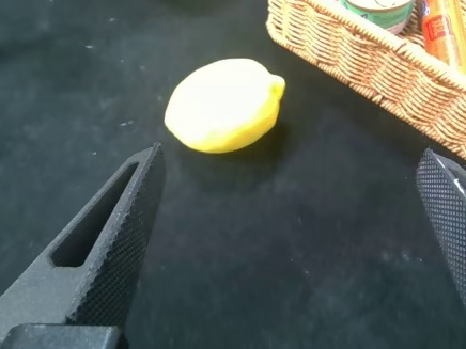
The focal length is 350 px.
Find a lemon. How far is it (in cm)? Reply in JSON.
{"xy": [222, 105], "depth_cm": 23.9}
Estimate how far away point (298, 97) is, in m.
0.288
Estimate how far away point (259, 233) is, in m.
0.249
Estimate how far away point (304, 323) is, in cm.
22.3
